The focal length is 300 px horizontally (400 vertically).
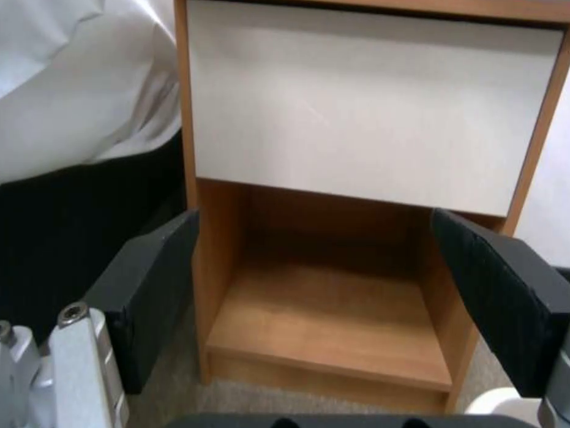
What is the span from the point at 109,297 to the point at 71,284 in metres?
0.271

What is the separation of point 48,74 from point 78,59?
3.4 centimetres

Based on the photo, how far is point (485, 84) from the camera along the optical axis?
0.281 metres

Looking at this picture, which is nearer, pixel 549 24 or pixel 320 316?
pixel 549 24

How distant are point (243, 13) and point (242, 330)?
35.3cm

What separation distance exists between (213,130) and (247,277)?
11.55 inches

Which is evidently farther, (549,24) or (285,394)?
(285,394)

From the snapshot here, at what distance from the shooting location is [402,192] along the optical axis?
33.1cm

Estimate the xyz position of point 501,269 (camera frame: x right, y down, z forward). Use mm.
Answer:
(65, 13, 89)

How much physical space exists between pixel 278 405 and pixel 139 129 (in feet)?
1.187

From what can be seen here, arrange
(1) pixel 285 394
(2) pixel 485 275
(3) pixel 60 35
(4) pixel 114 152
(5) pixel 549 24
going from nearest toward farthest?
(2) pixel 485 275
(3) pixel 60 35
(5) pixel 549 24
(4) pixel 114 152
(1) pixel 285 394

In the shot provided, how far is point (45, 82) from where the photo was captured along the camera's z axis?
0.758ft

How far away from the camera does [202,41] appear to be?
0.310 meters

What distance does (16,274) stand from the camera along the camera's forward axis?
23.2 cm

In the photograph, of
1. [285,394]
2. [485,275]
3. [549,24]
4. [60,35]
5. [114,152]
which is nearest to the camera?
[485,275]

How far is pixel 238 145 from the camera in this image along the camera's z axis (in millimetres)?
343

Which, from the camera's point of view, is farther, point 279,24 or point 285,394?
point 285,394

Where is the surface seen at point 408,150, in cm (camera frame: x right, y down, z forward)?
(13.1, -5.0, 31.4)

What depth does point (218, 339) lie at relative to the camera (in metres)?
0.476

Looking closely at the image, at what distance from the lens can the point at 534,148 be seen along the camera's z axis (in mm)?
299

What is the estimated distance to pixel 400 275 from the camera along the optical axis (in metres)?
0.601

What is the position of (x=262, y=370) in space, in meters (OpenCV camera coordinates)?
(-0.036, 0.187, 0.480)

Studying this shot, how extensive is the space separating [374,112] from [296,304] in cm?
31.6
